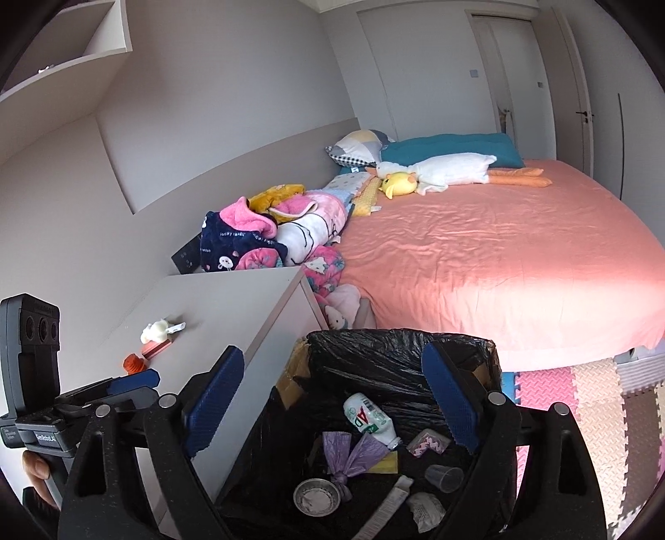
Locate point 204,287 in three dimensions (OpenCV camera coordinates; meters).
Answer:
(-0.279, 0.017, 0.504)

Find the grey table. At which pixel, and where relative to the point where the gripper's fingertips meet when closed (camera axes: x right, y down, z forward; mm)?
(232,303), offset (-175, 4, 290)

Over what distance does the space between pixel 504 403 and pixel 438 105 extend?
9.566 feet

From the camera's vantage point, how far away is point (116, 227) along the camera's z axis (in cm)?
49.0

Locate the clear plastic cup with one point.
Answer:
[444, 478]

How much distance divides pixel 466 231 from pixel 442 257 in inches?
7.83

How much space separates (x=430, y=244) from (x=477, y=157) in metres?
0.78

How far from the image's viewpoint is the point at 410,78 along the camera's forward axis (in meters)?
1.94

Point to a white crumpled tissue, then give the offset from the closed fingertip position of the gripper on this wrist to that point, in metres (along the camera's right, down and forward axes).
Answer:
(154, 330), offset (-0.301, 0.049, 0.219)

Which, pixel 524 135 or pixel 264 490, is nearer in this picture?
pixel 264 490

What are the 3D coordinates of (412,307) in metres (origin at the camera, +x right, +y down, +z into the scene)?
(0.248, 0.087, 0.772)

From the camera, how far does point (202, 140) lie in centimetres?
74.4

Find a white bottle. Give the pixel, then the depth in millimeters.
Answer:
[368, 417], 438 millimeters

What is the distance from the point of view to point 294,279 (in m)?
0.43

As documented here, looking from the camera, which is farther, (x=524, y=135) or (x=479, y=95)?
(x=524, y=135)

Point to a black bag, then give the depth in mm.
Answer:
(374, 353), 395 mm

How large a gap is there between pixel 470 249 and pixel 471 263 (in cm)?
7.7

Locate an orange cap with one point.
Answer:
(133, 364)

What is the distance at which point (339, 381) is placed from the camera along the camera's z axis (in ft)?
1.55

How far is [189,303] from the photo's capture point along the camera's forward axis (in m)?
0.47

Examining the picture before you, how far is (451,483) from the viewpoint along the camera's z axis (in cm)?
28.3

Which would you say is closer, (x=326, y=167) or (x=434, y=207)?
(x=434, y=207)

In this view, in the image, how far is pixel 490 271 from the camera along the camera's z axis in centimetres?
69.1
